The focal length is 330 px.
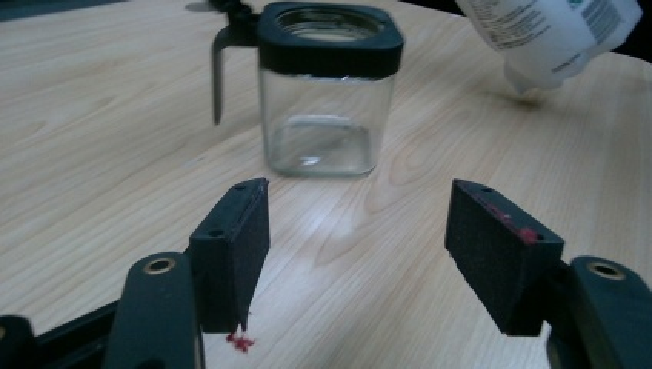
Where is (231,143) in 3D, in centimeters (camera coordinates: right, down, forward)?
(-6.5, -2.8, 22.8)

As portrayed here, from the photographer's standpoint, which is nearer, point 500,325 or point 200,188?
point 500,325

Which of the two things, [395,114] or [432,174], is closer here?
[432,174]

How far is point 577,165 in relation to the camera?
9.20 inches

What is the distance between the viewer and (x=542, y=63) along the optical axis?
25.3 cm

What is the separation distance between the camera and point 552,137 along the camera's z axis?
25.9 cm

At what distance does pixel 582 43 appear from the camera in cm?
24.0

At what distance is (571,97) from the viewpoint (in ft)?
1.03

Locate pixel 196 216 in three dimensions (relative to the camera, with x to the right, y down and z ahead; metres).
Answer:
(-0.070, 0.017, 0.179)

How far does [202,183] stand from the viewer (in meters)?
0.20

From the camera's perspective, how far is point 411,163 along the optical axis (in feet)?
0.73

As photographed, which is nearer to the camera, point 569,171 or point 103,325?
point 103,325

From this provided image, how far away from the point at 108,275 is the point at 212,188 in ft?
0.22

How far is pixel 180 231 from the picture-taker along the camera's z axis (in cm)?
17.1

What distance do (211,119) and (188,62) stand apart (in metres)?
0.11

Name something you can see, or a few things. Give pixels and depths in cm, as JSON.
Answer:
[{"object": "jar", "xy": [328, 116], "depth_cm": 17.7}]

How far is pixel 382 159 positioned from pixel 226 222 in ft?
0.54

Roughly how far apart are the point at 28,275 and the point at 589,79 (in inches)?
19.02
